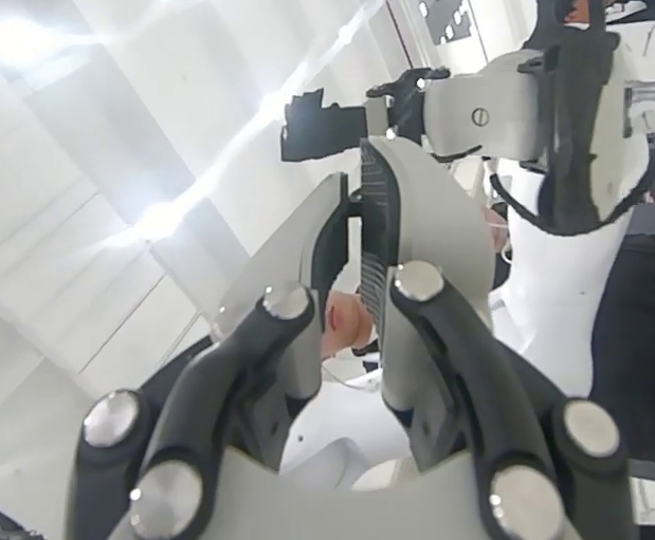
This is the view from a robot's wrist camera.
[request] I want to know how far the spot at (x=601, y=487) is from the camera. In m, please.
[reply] 0.07 m
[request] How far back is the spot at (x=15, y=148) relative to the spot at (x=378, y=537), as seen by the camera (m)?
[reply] 5.02 m
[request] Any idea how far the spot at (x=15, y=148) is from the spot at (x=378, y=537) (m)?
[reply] 6.20 m
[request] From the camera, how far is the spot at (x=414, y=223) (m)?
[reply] 0.10 m
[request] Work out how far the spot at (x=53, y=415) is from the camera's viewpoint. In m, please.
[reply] 5.82 m
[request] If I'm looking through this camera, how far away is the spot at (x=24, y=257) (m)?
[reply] 5.37 m
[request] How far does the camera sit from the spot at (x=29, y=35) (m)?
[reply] 4.96 m
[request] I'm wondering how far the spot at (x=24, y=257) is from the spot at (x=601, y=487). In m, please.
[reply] 6.25 m
